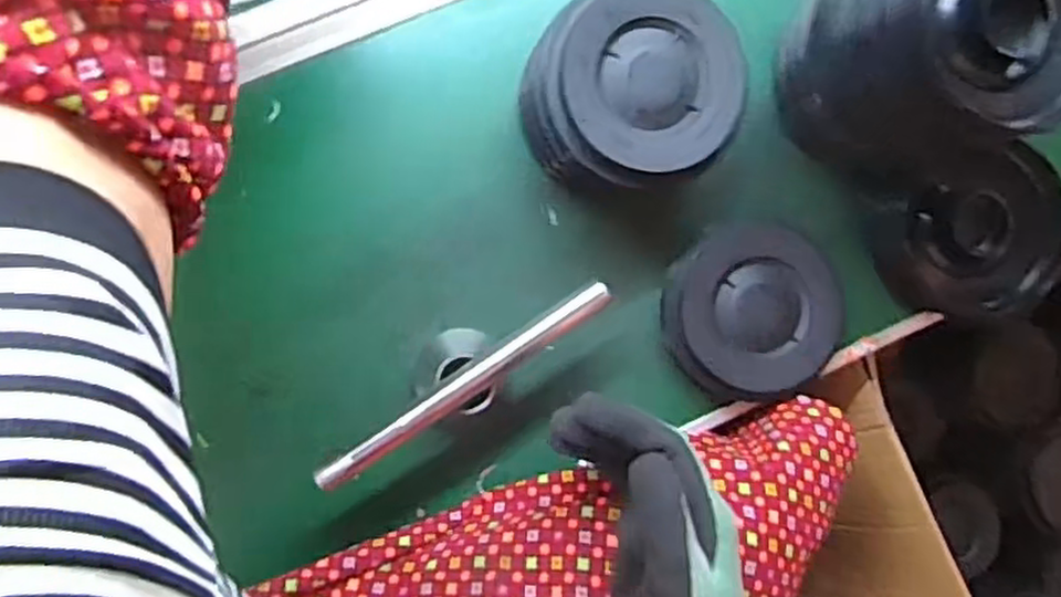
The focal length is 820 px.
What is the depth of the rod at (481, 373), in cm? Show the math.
Edges: (317, 486), (609, 287)
Physical span ≈ 20.9 cm
Span in the image = √((609 - 317)² + (486 - 287)²) = 353 px
Depth = focal length · physical span / span in the image = 820 · 20.9 / 353 = 48.5 cm
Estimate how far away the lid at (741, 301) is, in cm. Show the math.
Edges: (660, 311), (845, 311)
Physical span ≈ 12.5 cm
Span in the image = 845 - 660 = 185 px
Depth = focal length · physical span / span in the image = 820 · 12.5 / 185 = 55.4 cm
